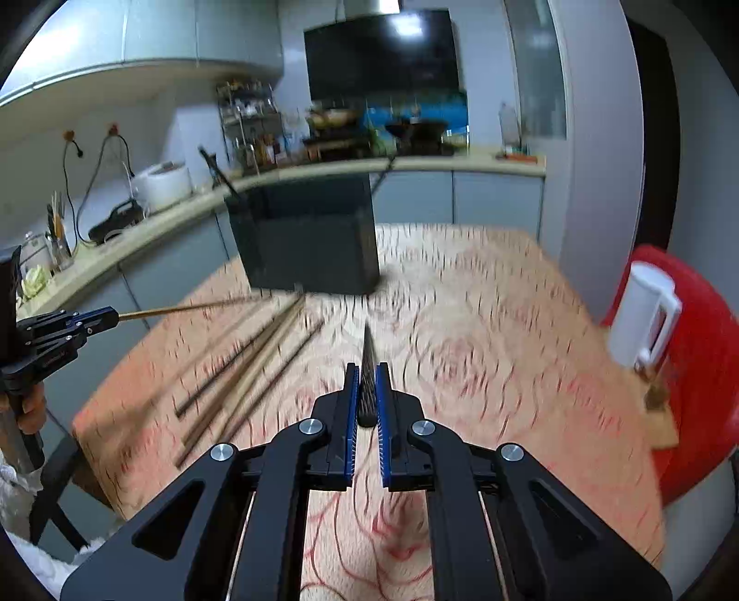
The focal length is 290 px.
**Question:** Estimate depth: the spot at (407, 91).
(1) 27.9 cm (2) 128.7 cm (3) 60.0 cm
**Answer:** 2

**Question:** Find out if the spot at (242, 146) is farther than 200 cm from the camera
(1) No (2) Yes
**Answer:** 1

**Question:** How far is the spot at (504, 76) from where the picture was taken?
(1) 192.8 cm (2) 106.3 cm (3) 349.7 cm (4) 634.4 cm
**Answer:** 2

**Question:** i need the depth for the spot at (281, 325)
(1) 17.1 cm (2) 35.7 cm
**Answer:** 2

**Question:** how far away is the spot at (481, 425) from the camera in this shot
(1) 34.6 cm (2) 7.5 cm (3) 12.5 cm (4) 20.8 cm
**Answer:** 4

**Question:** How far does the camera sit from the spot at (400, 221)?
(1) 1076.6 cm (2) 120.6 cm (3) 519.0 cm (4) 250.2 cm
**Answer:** 2

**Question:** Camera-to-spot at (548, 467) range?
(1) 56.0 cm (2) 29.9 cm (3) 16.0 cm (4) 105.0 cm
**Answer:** 3

